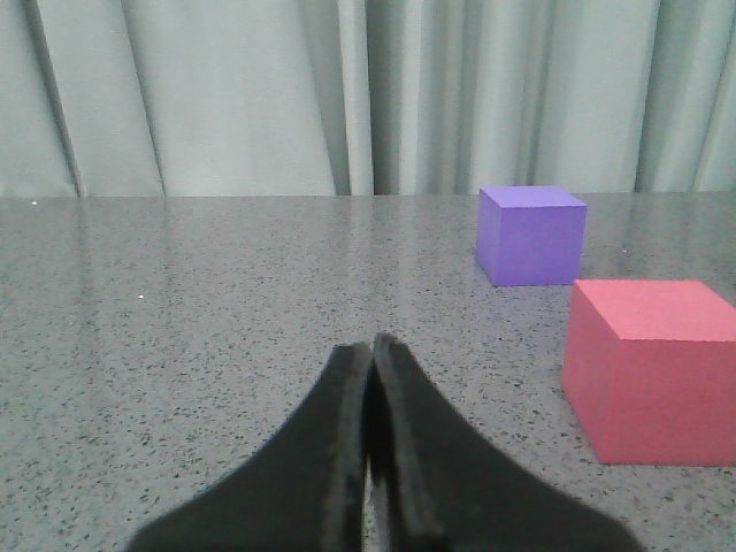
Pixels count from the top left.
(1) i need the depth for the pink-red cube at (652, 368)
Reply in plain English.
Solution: The z-distance from the camera to the pink-red cube at (652, 368) is 219 mm.
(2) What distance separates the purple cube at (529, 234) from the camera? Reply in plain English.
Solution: The purple cube at (529, 234) lies at roughly 394 mm from the camera.
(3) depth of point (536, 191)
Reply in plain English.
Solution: The camera depth at point (536, 191) is 432 mm.
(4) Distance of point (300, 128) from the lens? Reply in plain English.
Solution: The distance between the lens and point (300, 128) is 629 mm.
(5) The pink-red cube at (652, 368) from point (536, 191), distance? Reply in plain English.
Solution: The segment joining the pink-red cube at (652, 368) and point (536, 191) has a length of 232 mm.
